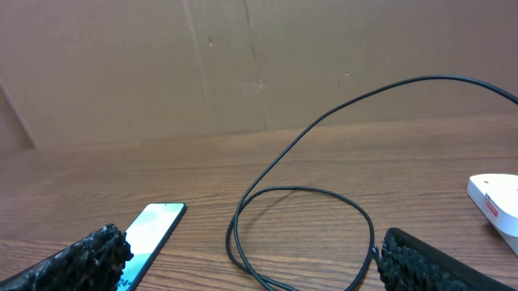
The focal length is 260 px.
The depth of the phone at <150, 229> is 0.383 meters.
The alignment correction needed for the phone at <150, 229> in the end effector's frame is 0.157 meters left and 0.202 meters down.
